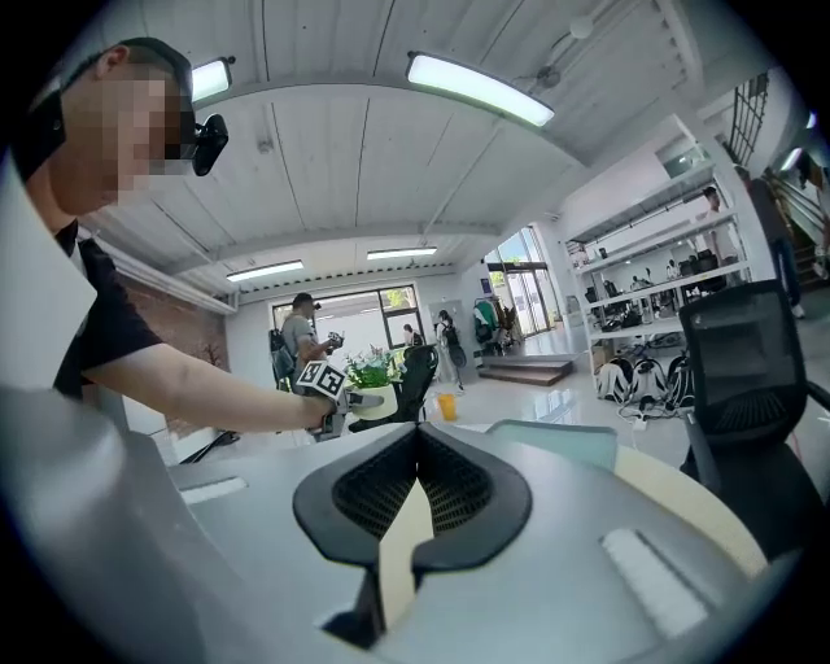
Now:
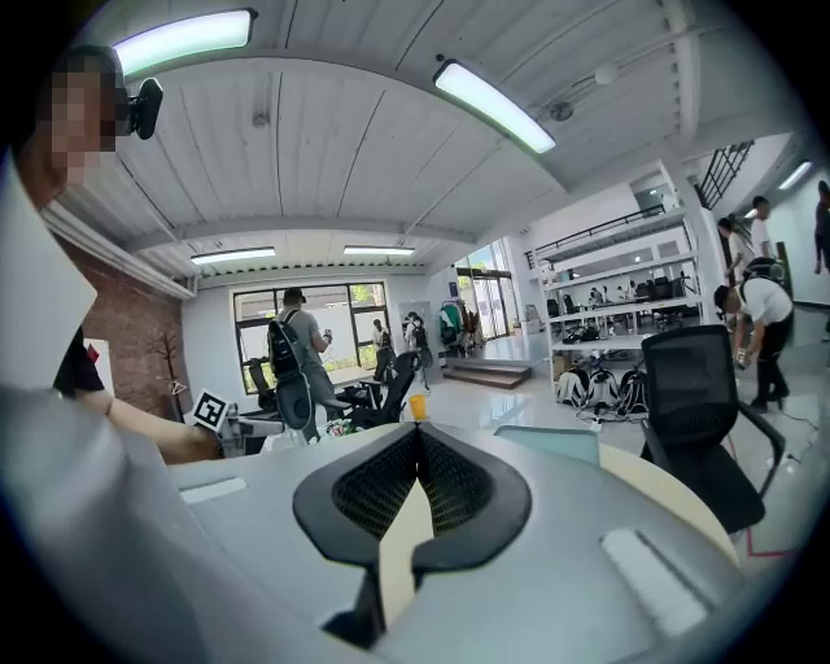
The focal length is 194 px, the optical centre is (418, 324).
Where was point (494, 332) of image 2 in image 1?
[534, 327]
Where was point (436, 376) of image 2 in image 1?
[471, 376]
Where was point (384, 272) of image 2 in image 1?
[412, 275]
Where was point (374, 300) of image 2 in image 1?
[408, 303]
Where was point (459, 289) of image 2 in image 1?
[492, 285]
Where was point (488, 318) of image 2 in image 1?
[526, 313]
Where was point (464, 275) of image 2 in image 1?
[497, 270]
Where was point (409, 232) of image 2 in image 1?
[428, 232]
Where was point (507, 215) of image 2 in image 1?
[529, 201]
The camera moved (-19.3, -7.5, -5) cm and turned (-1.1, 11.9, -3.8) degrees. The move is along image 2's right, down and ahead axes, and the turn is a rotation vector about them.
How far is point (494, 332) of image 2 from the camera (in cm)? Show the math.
Same point in image 1: (534, 327)
Lens distortion: too large to triangulate
Depth by eye ≈ 578.0 cm
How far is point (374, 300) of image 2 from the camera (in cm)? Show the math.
Same point in image 1: (408, 303)
Lens distortion: small
Corrected for the turn = (408, 303) rotated by (1.1, -11.9, 3.8) degrees = (368, 296)
Parallax in x = 368 − 374 = -6 px, too small to triangulate
Depth by eye ≈ 480.7 cm
